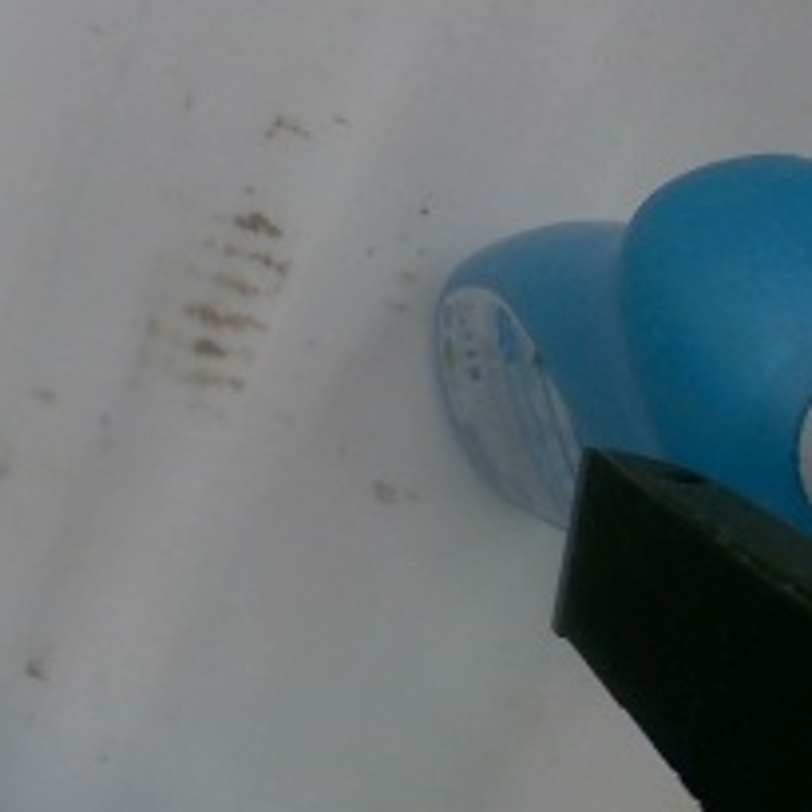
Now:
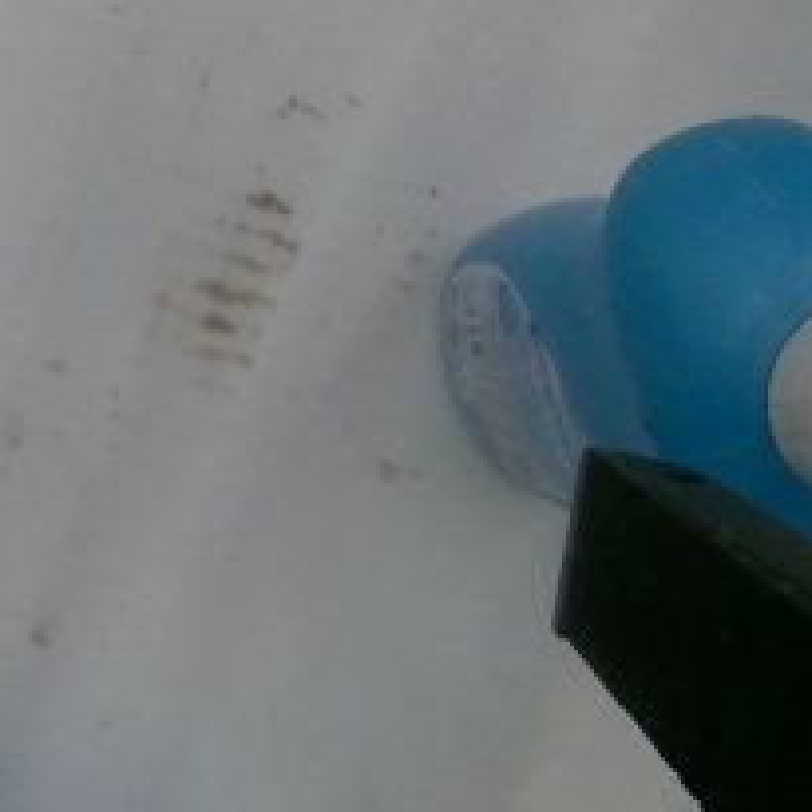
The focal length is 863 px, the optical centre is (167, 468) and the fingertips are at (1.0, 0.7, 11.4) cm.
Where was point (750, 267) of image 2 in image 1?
[774, 313]
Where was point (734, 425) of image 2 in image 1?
[763, 478]
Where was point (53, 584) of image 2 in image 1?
[43, 611]
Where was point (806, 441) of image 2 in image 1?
out of view
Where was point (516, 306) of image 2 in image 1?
[519, 336]
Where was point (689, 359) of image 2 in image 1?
[713, 408]
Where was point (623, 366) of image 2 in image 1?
[641, 410]
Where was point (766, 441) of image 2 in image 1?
[797, 496]
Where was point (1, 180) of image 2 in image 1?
out of view
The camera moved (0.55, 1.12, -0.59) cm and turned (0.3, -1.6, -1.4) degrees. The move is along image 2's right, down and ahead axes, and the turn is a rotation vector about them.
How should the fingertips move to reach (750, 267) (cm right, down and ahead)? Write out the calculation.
Same point in image 1: (774, 313)
Lens distortion: small
Corrected for the turn = (774, 313) rotated by (-0.3, 1.6, 1.4) degrees = (814, 330)
Parallax in x = 814 − 750 = 64 px
Pixels from centre = 814 − 167 = 647 px
Depth = (focal length × move right − pixels from centre × move ahead) / parallax = (863 × 0.55 − 647 × (-0.59)) / 64 = (474.65 − (-381.73)) / 64 = 856.38 / 64 = 13.4 cm
Right of the camera ≈ 9.2 cm
Down from the camera ≈ -3.2 cm
Offset = (right, down, depth) − fingertips = (9.2, -3.2, 13.4) − (1.0, 0.7, 11.4) = (8.2, -3.9, 2.0) cm
Between the fingers? no
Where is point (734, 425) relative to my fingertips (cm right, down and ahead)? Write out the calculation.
Same point in image 1: (763, 478)
Lens distortion: small
Corrected for the turn = (763, 478) rotated by (-0.3, 1.6, 1.4) degrees = (799, 498)
Parallax in y = 498 − 425 = 73 px
Pixels from centre = 498 − 468 = 30 px
Depth = (focal length × move down − pixels from centre × move ahead) / parallax = (863 × 1.12 − 30 × (-0.59)) / 73 = (966.56 − (-17.7)) / 73 = 984.26 / 73 = 13.5 cm
Right of the camera = (x − centre x) × depth / focal length = (734 − 167) × 13.5 / 863 = 8.9 cm
Down from the camera = (y − centre y) × depth / focal length = (425 − 468) × 13.5 / 863 = -0.7 cm
Offset = (right, down, depth) − fingertips = (8.9, -0.7, 13.5) − (1.0, 0.7, 11.4) = (7.9, -1.4, 2.1) cm
Between the fingers? no
